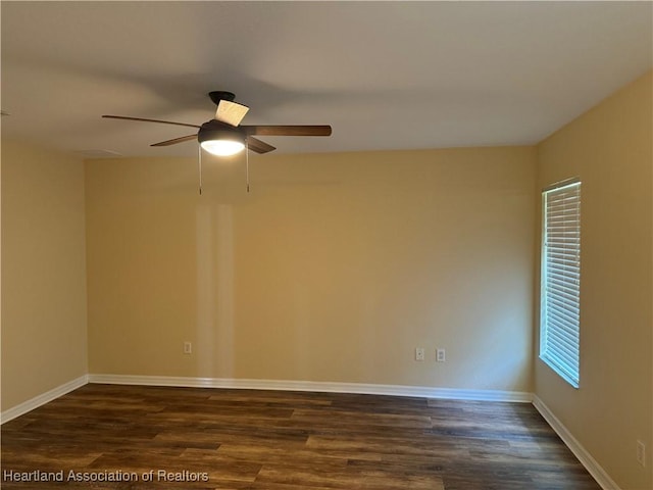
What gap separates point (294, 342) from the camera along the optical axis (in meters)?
4.41

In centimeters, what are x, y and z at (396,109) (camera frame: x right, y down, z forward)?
(48, -93, 284)

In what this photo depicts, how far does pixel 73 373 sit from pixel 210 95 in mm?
3660

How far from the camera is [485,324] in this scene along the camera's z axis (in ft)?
13.6

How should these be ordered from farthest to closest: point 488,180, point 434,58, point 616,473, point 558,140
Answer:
point 488,180, point 558,140, point 616,473, point 434,58

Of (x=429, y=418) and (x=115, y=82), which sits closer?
(x=115, y=82)

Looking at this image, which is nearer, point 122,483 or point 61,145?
point 122,483

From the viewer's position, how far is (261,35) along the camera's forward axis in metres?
1.80

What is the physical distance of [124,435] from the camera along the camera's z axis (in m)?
3.39

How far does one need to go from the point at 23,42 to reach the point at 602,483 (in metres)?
4.06

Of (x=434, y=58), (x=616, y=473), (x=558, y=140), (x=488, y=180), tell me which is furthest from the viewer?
(x=488, y=180)

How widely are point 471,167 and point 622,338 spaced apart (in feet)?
7.08

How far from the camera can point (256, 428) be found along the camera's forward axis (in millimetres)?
3518

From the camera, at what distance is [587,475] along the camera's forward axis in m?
2.80

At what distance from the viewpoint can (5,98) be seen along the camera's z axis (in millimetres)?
2566

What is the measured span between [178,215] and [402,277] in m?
2.51

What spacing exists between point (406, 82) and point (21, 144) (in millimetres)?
3528

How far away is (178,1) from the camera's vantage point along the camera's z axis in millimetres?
1551

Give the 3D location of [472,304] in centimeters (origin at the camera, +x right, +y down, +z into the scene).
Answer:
(147, 60, 417)

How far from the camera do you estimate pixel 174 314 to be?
457 centimetres

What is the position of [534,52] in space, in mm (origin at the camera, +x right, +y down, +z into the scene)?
(981, -908, 1956)

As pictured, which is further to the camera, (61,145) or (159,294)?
(159,294)

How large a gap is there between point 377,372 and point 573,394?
1.80 meters
